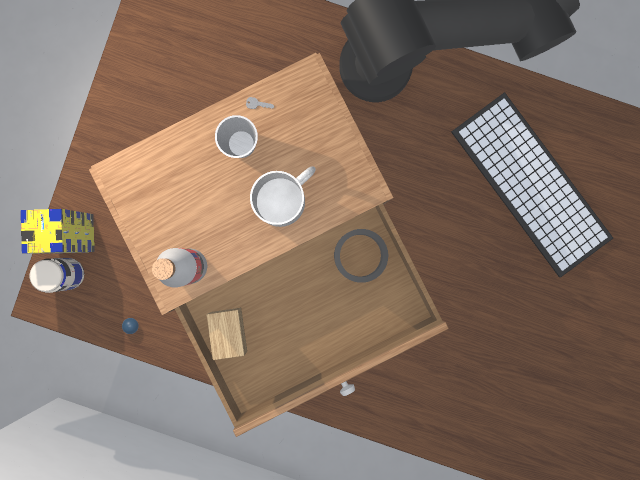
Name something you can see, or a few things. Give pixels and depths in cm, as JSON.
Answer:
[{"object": "keyboard", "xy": [532, 185], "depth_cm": 154.7}]

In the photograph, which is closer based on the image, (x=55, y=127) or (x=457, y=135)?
(x=457, y=135)

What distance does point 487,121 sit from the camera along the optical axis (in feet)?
5.080

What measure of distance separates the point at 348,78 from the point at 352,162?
26.2 centimetres

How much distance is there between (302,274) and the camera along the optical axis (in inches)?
56.65

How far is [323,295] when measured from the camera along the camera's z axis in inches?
56.62

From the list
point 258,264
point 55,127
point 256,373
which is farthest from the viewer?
point 55,127

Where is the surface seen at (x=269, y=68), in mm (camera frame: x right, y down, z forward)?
(-100, -340, 1564)

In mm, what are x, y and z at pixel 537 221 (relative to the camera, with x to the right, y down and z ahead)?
(426, -36, 1544)

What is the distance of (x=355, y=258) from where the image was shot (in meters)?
1.439

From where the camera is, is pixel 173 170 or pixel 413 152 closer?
pixel 173 170

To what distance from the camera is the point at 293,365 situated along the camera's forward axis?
1436 millimetres

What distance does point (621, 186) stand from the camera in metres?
1.561

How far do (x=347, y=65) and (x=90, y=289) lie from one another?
0.669m

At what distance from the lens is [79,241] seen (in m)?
1.462

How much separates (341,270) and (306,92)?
12.39 inches

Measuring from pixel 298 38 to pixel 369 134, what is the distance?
0.237 metres

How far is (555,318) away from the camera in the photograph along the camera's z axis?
1.556m
